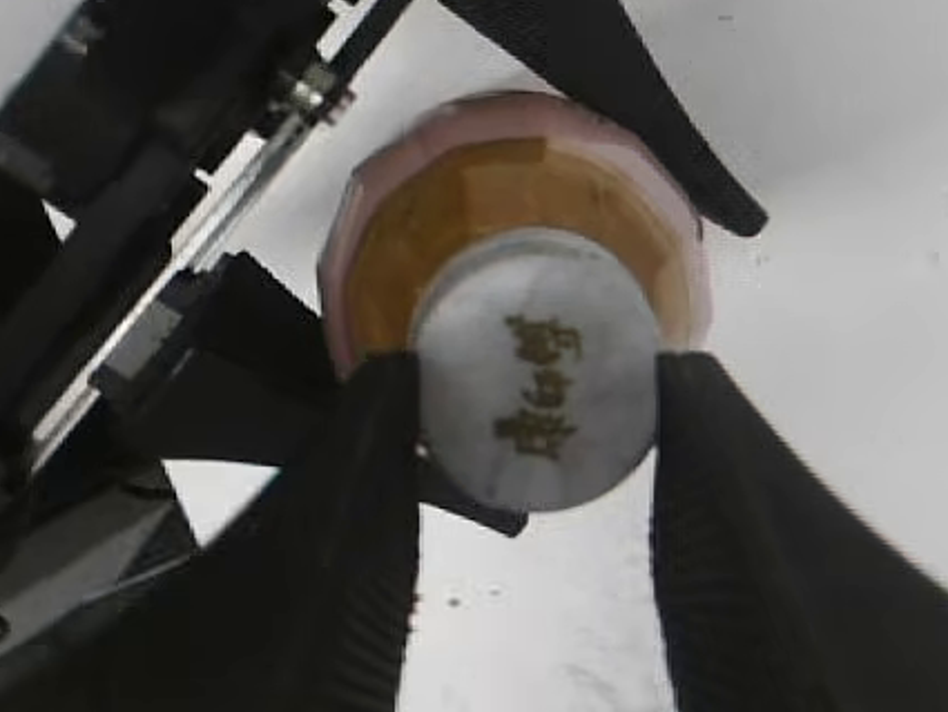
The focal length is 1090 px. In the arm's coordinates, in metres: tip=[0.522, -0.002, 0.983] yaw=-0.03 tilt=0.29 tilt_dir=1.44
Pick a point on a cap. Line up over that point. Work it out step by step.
Cap: pixel (538, 369)
Going straight down, the gripper lands at: (541, 440)
Offset right in the image ~ 0.000 m
Offset up in the image ~ 0.009 m
Image right, in the arm's axes = (cos(yaw), sin(yaw)) = (cos(-0.03), sin(-0.03)) = (1.000, -0.030)
Image up, in the arm's axes = (-sin(yaw), cos(yaw)) = (0.030, 1.000)
Move = offset right * image right + offset up * image up = 0.000 * (1.000, -0.030) + 0.009 * (0.030, 1.000) = (0.000, 0.009) m
Target = tip + move = (0.522, -0.002) + (0.000, 0.009) = (0.522, 0.007) m
Distance to move = sqrt(0.000**2 + 0.009**2) = 0.009 m
Lined up before moving (within 0.02 m)? 0.009 < 0.02, so yes
